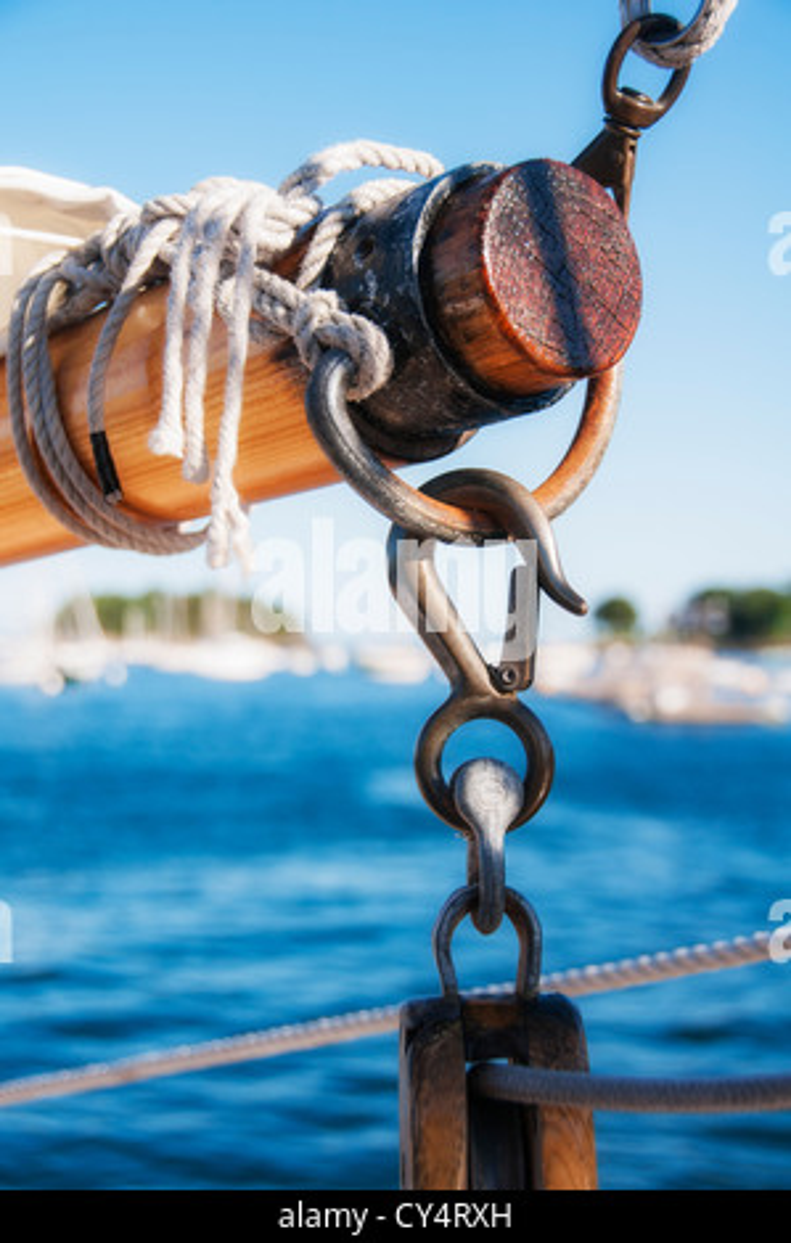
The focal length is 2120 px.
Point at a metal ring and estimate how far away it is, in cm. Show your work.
Location: (421, 503)
Endpoints: (321, 445), (596, 469)
Apparent size = √((596 − 321)² + (469 − 445)²) = 276 px
Physical size ≈ 10.0 cm
Distance = focal length × physical size / apparent size = 2120 × 10.0 / 276 = 76.8 cm
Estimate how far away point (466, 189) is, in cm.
79.9
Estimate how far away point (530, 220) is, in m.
0.788
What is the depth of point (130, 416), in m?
0.902
